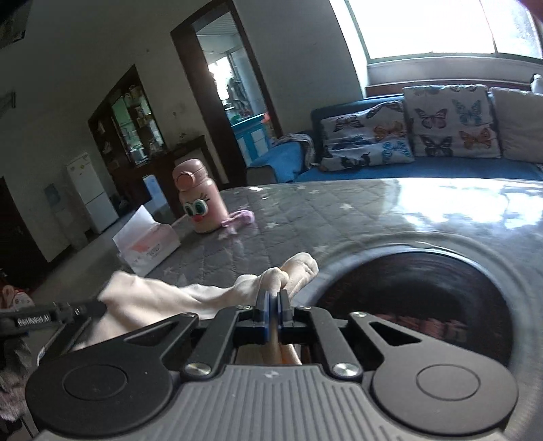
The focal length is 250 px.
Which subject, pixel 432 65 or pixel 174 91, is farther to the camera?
pixel 174 91

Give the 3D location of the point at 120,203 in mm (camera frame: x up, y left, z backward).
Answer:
(582, 2768, -4021)

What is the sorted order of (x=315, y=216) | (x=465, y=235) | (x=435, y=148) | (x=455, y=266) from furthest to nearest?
1. (x=435, y=148)
2. (x=315, y=216)
3. (x=465, y=235)
4. (x=455, y=266)

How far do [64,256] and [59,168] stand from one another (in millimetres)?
1577

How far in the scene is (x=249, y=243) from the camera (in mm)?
421

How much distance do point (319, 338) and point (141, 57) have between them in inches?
138.61

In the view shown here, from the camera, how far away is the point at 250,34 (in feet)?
5.316

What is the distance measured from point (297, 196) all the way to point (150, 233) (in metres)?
0.311

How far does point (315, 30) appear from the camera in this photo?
1405mm

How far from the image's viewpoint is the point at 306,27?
1.411 metres

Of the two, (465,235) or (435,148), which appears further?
(435,148)

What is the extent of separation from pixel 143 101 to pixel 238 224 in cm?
343.7

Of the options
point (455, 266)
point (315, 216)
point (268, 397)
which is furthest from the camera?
point (315, 216)

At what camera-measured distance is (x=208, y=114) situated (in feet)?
7.852

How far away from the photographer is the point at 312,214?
0.435 meters

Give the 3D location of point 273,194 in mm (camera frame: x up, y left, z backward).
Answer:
(94, -4, -573)

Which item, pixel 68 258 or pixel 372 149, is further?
pixel 68 258

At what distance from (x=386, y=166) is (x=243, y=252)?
4.012 ft

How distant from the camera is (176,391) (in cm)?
4.8

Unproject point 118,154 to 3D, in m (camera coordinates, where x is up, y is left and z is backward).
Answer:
(1.475, 2.793, -3.821)

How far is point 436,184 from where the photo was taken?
0.384 meters

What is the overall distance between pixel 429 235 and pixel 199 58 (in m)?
2.843

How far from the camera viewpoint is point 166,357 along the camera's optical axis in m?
0.061
